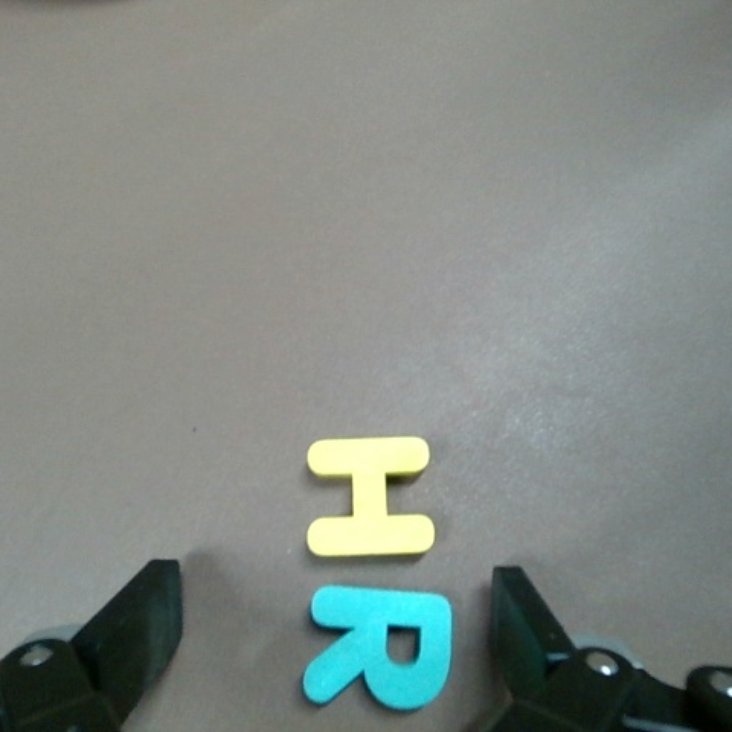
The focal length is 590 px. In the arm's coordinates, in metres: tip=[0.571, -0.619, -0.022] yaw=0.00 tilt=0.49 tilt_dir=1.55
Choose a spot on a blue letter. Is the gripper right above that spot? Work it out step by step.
Blue letter: at (362, 610)
Going straight down, the gripper lands at: (338, 596)
Error right in the image ≈ 0.008 m
Error up in the image ≈ -0.004 m
Image right, in the arm's axes = (cos(yaw), sin(yaw)) = (cos(0.00), sin(0.00)) = (1.000, 0.000)
Image up, in the arm's axes = (-sin(yaw), cos(yaw)) = (0.000, 1.000)
Move = error right × image right + error up × image up = 0.008 × (1.000, 0.000) + (-0.004) × (0.000, 1.000) = (0.008, -0.004) m
Goal = tip + move = (0.571, -0.619) + (0.008, -0.004) = (0.579, -0.623) m
Distance to move = √(0.008² + (-0.004)²) = 0.009 m
Lined up (within 0.02 m)? 0.009 < 0.02, so yes
